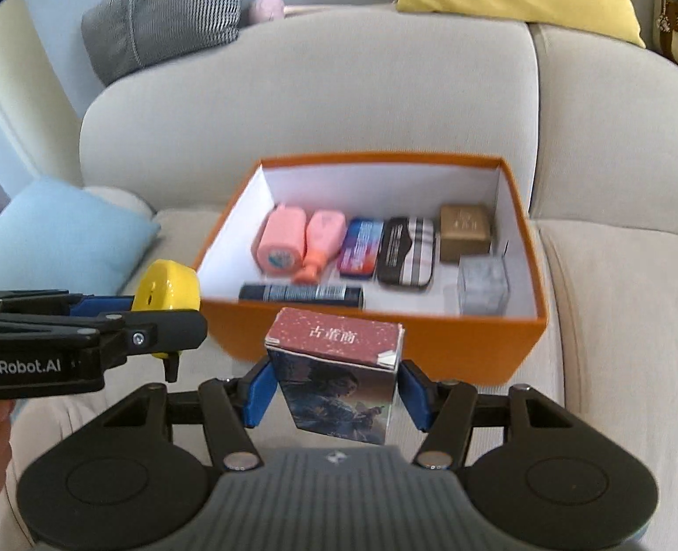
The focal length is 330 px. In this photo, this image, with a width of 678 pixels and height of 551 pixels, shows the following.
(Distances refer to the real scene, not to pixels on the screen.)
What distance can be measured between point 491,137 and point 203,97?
1.485 ft

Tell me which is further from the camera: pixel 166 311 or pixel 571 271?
pixel 571 271

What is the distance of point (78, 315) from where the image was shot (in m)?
0.134

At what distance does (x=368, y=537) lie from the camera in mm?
37

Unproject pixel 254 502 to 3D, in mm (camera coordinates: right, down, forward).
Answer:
(-14, 38, 45)

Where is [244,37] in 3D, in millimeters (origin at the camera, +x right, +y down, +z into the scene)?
(-155, -393, 421)

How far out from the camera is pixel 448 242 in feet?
1.134

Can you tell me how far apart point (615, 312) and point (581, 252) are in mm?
103

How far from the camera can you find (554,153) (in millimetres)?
371

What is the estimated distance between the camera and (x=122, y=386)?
35.3cm

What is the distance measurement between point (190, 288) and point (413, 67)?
40.0cm

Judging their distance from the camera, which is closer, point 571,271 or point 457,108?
point 571,271

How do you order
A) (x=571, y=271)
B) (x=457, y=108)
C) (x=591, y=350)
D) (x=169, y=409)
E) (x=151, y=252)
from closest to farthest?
(x=169, y=409) → (x=591, y=350) → (x=571, y=271) → (x=457, y=108) → (x=151, y=252)

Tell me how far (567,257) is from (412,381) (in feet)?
1.215

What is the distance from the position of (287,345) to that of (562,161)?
18.28 inches

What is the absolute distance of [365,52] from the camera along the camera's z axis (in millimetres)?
378

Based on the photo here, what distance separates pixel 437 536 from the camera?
0.116ft

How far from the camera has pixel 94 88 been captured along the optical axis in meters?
0.632

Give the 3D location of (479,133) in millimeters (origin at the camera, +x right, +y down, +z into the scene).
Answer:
(189, -194, 388)

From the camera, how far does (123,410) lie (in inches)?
2.65

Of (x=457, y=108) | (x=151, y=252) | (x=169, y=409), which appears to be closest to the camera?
(x=169, y=409)

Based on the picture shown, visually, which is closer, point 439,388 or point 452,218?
point 439,388

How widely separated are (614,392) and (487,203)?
0.839 ft
